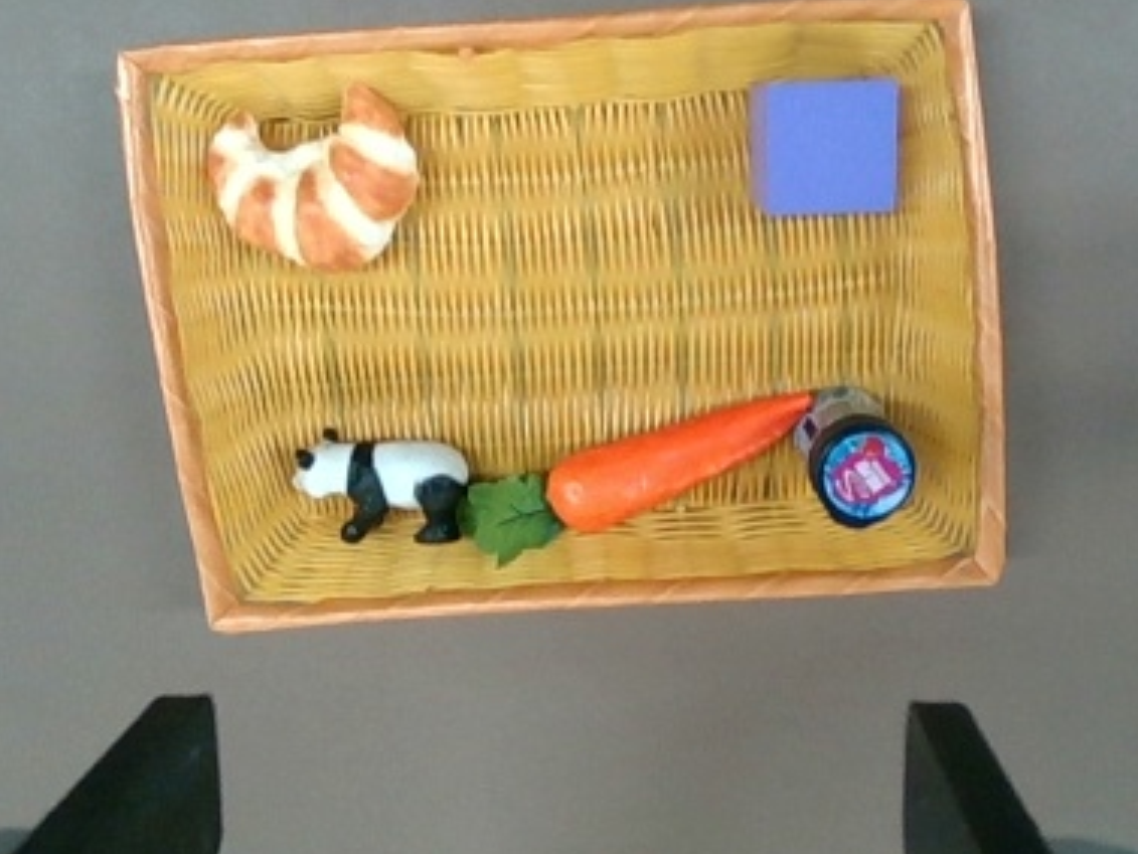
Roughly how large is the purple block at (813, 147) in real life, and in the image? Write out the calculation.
Physical size ≈ 6.6 cm
Opposite edges: (753, 147), (898, 147)
Size in pixels = 898 - 753 = 145 px
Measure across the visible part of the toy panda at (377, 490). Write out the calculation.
Physical size ≈ 8.7 cm
Opposite edges: (293, 480), (461, 500)
Size in pixels = √((461 - 293)² + (500 - 480)²) = 169 px
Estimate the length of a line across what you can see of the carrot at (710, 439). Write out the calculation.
Physical size ≈ 14.2 cm
Opposite edges: (554, 506), (812, 396)
Size in pixels = √((812 - 554)² + (506 - 396)²) = 280 px
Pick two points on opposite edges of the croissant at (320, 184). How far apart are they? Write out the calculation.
Physical size ≈ 9.6 cm
Opposite edges: (220, 209), (414, 162)
Size in pixels = √((414 - 220)² + (209 - 162)²) = 200 px
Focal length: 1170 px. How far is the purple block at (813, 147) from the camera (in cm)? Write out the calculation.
Depth = focal length · physical size / size in pixels = 1170 · 6.6 / 145 = 53.3 cm
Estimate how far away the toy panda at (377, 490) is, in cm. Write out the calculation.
Depth = focal length · physical size / size in pixels = 1170 · 8.7 / 169 = 60.2 cm
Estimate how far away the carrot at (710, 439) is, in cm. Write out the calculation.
Depth = focal length · physical size / size in pixels = 1170 · 14.2 / 280 = 59.3 cm
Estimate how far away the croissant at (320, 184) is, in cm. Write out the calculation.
Depth = focal length · physical size / size in pixels = 1170 · 9.6 / 200 = 56.2 cm
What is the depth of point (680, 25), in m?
0.533
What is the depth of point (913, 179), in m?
0.574
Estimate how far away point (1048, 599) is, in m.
0.637
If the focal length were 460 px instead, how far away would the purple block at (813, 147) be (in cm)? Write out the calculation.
Depth = focal length · physical size / size in pixels = 460 · 6.6 / 145 = 20.9 cm
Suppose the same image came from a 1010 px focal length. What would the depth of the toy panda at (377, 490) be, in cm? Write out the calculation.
Depth = focal length · physical size / size in pixels = 1010 · 8.7 / 169 = 52.0 cm
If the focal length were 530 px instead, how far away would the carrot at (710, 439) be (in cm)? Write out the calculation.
Depth = focal length · physical size / size in pixels = 530 · 14.2 / 280 = 26.9 cm
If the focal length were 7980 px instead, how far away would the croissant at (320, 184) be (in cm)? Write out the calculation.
Depth = focal length · physical size / size in pixels = 7980 · 9.6 / 200 = 383.0 cm
